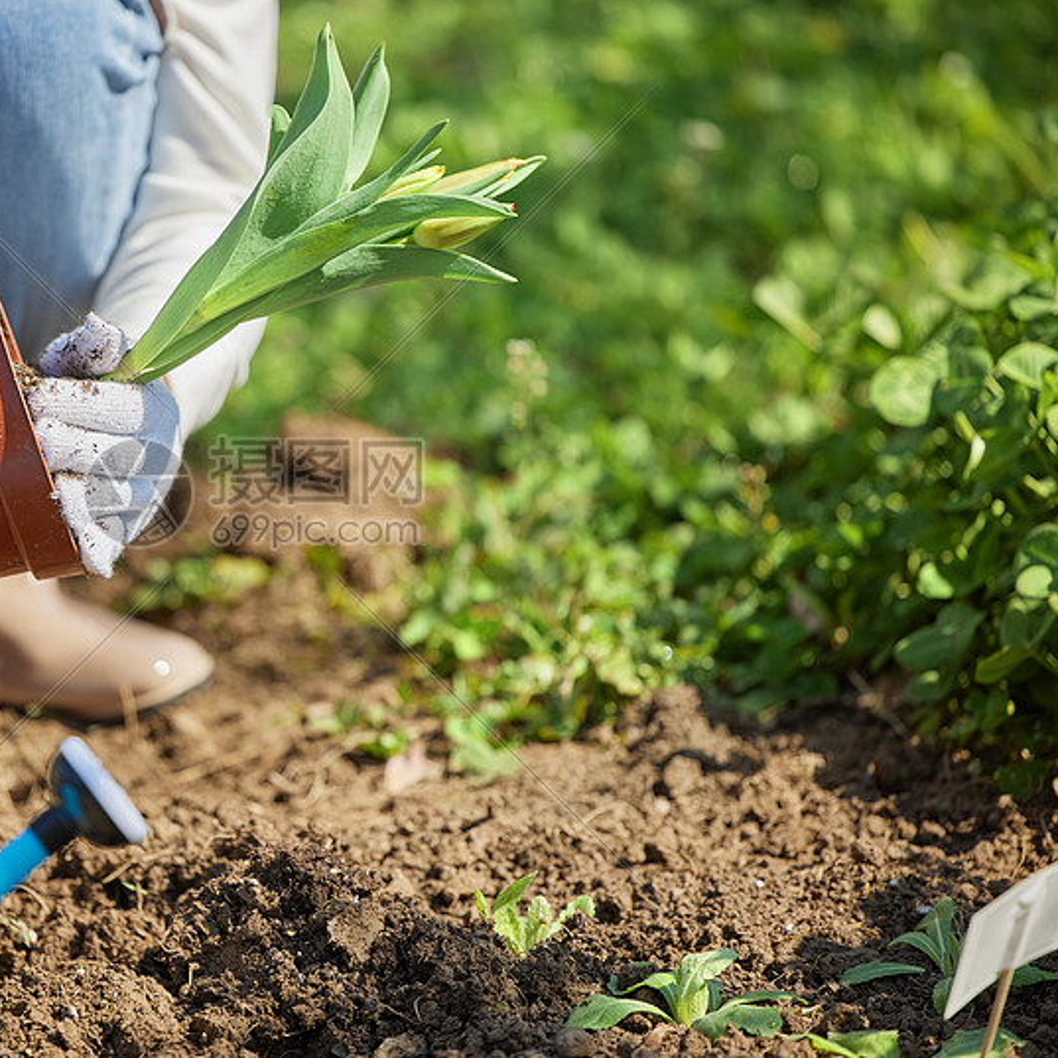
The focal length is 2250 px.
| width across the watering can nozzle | 1.9 in |
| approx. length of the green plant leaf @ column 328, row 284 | 7.3 in |
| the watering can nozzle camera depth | 39.0 in |
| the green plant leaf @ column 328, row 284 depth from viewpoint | 44.1 in |
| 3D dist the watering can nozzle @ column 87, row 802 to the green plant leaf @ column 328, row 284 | 11.6 in |
